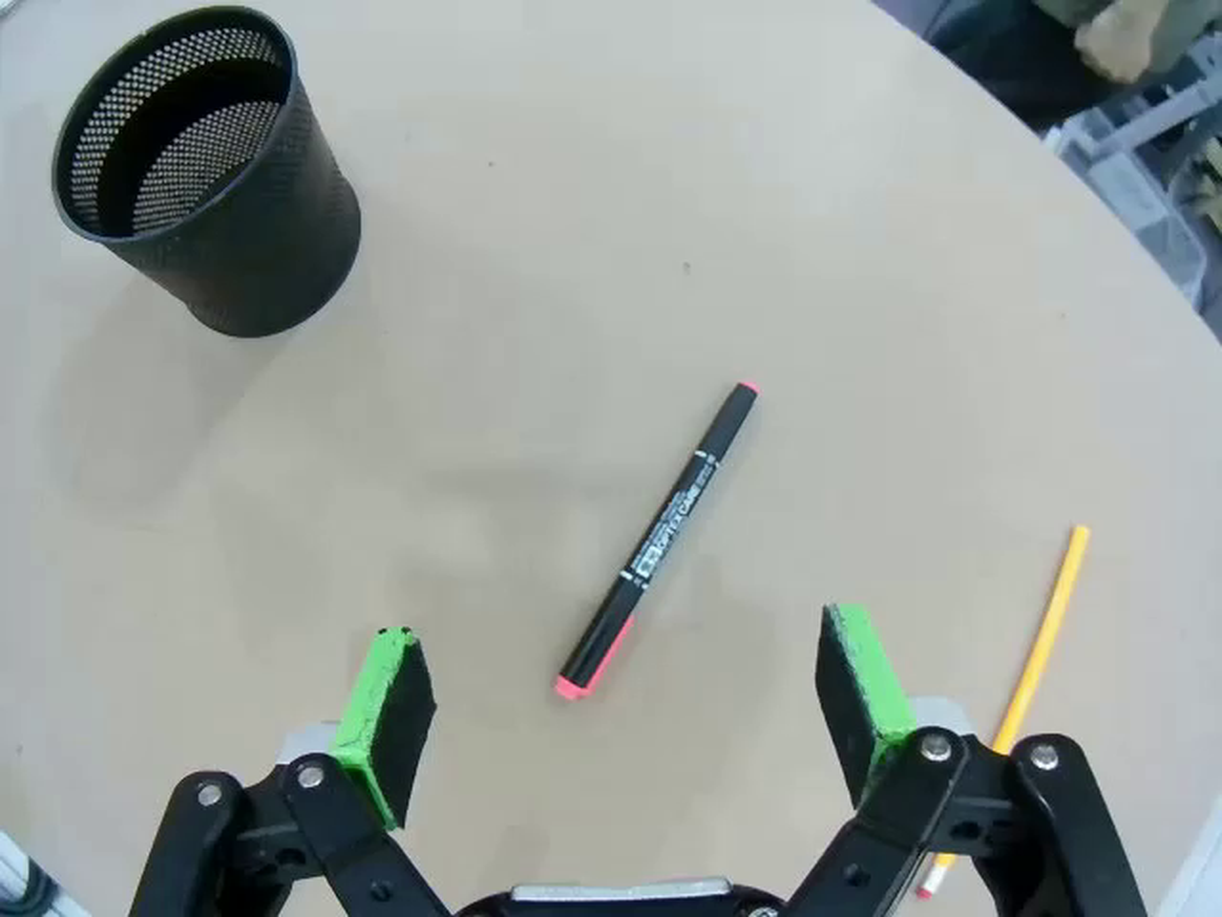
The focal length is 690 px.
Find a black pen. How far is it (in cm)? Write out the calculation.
Position in the image: (600, 640)
Edge pixels: (566, 698), (752, 384)
Apparent size = √((752 − 566)² + (698 − 384)²) = 365 px
Physical size ≈ 13.3 cm
Depth = focal length × physical size ÷ apparent size = 690 × 13.3 ÷ 365 = 25.1 cm
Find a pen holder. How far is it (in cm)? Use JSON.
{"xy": [197, 167], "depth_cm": 21.2}
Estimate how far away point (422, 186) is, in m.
0.25
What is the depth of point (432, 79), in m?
0.25
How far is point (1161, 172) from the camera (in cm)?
130.2
